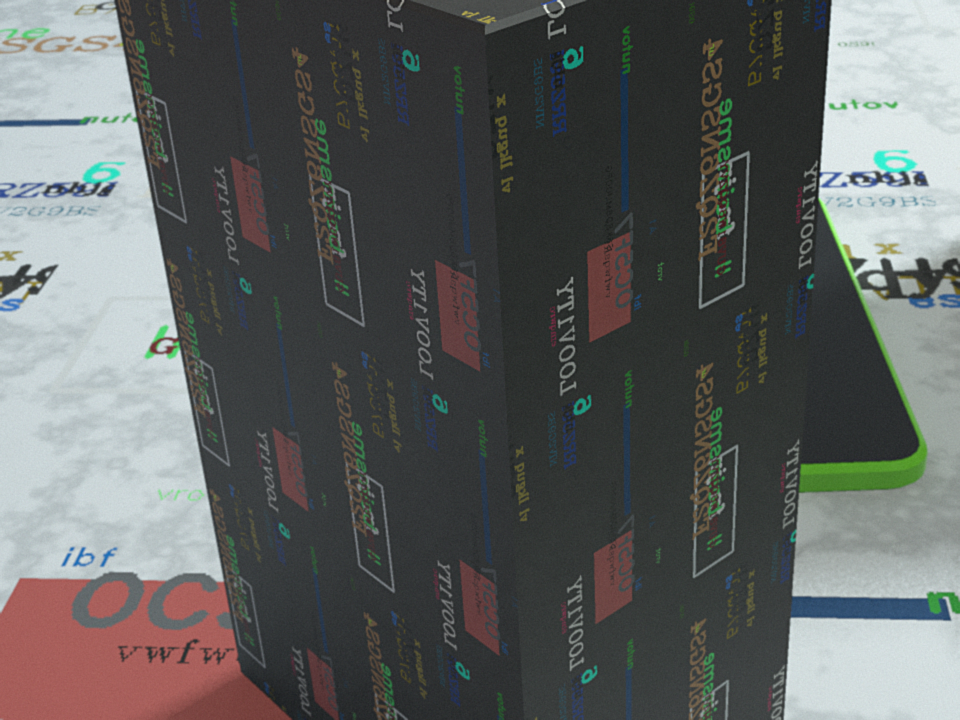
Q1. does pixel (857, 426) sit closer to the lens than pixel (146, 148) does
Reply YES or NO.
A1. NO

Q2. Which is farther out, pixel (694, 175) or pixel (744, 467)?
A2. Pixel (744, 467)

Q3. What's the distance to pixel (167, 121) from the camera position?
A3. Roughly 24.2 cm

Q4. How far does pixel (708, 595) lie from the point of view of this shot?
A4. Roughly 24.7 cm

Q5. Give me the depth of pixel (422, 326).
A5. Roughly 20.5 cm

Q6. Distance from pixel (857, 426) to pixel (422, 326)?
A6. Roughly 19.3 cm

